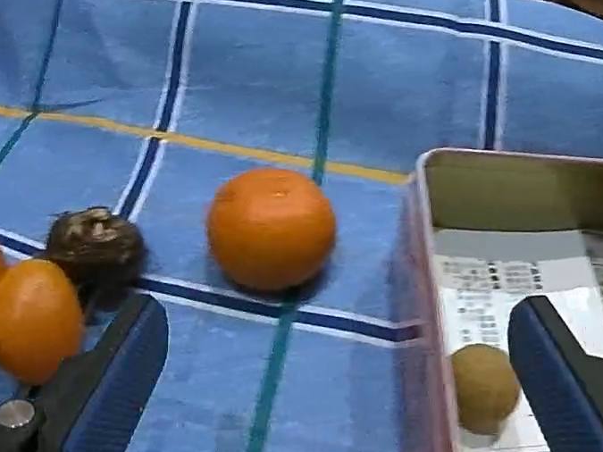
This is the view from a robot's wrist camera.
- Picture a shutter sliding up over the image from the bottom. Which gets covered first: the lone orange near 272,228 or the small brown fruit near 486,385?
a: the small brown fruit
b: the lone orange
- a: the small brown fruit
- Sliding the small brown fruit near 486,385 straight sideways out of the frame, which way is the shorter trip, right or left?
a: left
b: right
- b: right
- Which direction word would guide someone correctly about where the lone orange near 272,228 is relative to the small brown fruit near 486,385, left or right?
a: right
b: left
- b: left
